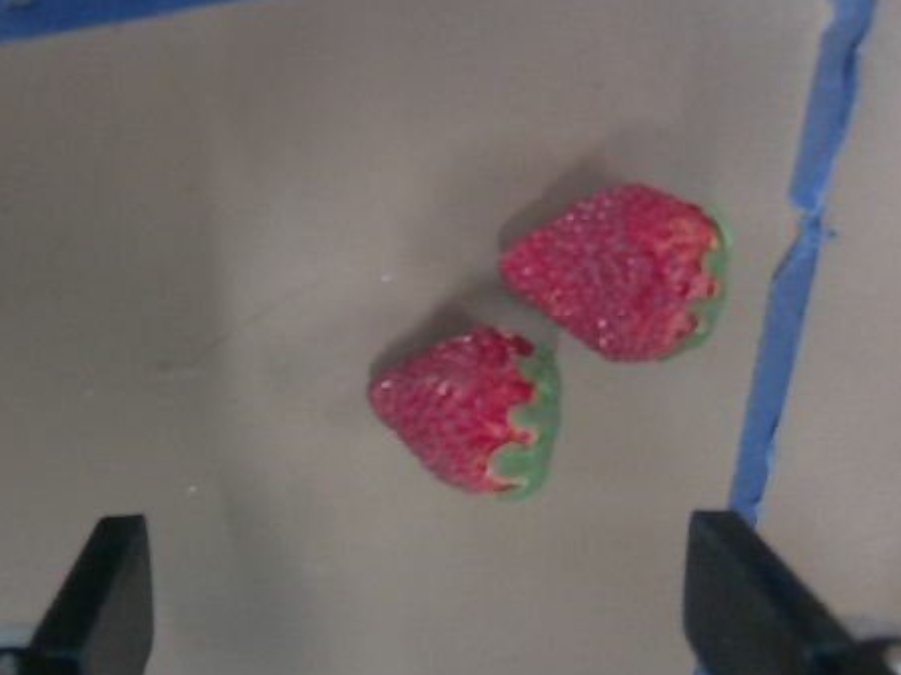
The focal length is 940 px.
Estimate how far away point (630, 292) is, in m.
0.158
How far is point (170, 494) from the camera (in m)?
0.193
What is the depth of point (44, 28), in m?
0.138
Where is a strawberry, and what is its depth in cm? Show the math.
Position in the image: (474, 404)
Edges: (372, 382), (556, 428)
Size in pixels = √((556 − 372)² + (428 − 382)²) = 190 px
Real size ≈ 3.6 cm
Depth = focal length × real size / size in pixels = 940 × 3.6 / 190 = 17.8 cm
